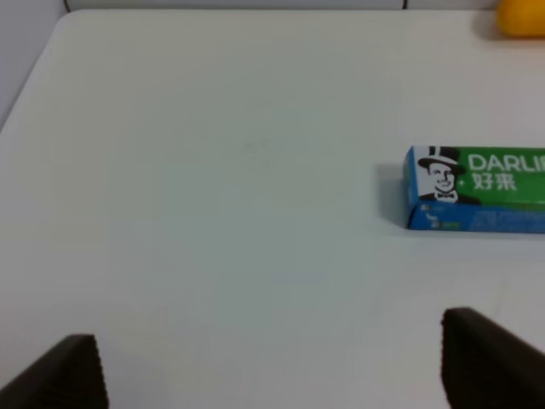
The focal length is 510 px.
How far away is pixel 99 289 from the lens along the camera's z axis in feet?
1.333

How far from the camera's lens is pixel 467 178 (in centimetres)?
41.7

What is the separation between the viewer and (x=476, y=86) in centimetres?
55.9

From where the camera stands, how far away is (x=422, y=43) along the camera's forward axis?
60.4cm

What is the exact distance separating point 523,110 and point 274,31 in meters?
0.289

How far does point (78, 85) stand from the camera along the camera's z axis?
1.811 feet

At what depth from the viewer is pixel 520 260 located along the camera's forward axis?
1.408 ft

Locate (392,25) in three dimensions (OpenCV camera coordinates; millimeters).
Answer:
(138, -218, 624)

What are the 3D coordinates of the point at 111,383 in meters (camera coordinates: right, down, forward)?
(-0.115, 0.122, 0.362)

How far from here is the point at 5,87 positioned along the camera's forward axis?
0.531 meters

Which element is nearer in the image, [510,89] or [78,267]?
[78,267]

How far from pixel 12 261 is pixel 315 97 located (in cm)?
32.6

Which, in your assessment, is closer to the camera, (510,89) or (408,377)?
(408,377)

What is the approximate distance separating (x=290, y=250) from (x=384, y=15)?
14.01 inches

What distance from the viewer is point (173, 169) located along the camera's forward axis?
1.583 ft

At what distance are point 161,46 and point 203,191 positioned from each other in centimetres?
22.1

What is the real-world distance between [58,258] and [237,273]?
14.6 centimetres

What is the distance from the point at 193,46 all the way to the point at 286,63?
0.110 metres

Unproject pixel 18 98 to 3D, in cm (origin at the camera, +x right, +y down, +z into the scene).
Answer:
(-26.8, -11.3, 54.0)

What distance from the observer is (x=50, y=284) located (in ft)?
1.340

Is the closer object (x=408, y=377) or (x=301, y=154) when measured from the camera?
(x=408, y=377)
